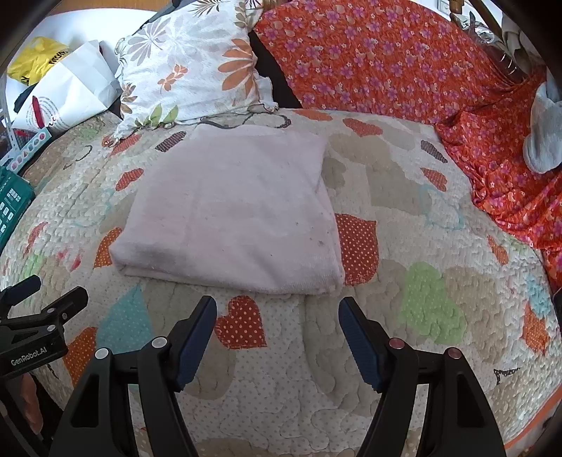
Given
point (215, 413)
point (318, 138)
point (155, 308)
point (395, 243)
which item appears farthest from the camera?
point (318, 138)

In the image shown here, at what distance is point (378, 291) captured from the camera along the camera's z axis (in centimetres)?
17.8

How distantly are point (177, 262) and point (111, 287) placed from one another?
10.1 centimetres

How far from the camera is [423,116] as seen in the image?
437 mm

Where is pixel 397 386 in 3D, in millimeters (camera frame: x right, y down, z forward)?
(38, 45, 49)

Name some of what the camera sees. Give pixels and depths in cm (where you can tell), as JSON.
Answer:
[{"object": "pale pink cloth", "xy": [231, 210], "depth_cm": 19.2}, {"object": "grey garment", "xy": [542, 140]}, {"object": "orange flowered bedspread", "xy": [386, 59]}, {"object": "floral pillow", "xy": [193, 66], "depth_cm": 34.4}, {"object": "heart-patterned quilt", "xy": [421, 299], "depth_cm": 17.0}]

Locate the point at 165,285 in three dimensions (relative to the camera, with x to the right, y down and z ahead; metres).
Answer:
(-0.104, 0.040, 0.179)

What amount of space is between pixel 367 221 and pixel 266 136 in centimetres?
17.0

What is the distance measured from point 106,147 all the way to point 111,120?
279 millimetres

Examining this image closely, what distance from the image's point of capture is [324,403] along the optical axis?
0.390 ft

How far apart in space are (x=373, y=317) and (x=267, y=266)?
9.9 centimetres

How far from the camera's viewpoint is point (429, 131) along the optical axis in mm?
434

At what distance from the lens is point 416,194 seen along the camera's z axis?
0.272m

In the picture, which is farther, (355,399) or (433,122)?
(433,122)

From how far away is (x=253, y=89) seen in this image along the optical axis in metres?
0.407

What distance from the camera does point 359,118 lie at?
1.380 feet

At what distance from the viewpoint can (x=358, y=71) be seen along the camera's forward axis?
38.6 cm

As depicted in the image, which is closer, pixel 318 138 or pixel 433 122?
pixel 318 138
